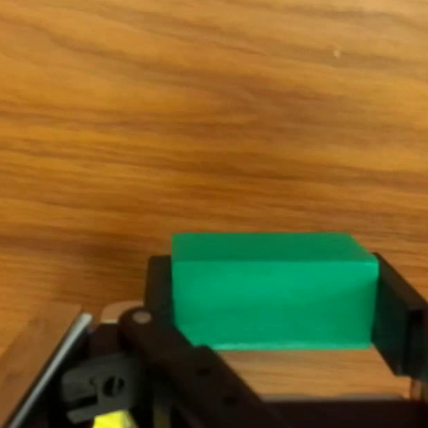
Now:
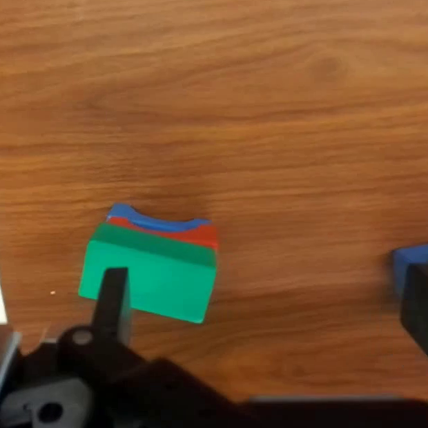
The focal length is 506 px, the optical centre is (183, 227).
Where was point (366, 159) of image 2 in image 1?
[6, 194]
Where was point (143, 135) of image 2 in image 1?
out of view
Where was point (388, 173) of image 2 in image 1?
[35, 220]
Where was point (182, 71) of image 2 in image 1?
out of view
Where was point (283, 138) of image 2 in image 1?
out of view
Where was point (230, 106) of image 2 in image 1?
out of view
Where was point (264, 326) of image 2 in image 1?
out of view
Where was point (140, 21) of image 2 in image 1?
out of view
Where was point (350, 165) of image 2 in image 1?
out of view
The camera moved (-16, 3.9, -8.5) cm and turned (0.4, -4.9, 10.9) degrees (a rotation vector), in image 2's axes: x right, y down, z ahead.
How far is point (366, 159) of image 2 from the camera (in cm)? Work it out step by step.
In image 1: (6, 194)
Lens distortion: small
Without the rotation = (6, 194) rotated by (-0.4, 4.9, -10.9) degrees = (50, 227)
Disparity in x = 50 − 366 = -316 px
Pixels from centre = 50 − 183 = -133 px
Depth = (focal length × move right − pixels from centre × move ahead) ÷ disparity = (506 × (-16) − (-133) × (-8.5)) ÷ (-316) = (-8096 − 1130.5) ÷ (-316) = -9226.5 ÷ (-316) = 29.2 cm
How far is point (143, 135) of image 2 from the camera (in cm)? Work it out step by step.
In image 1: out of view, so can't triangulate
Estimated depth ≈ 29.2 cm
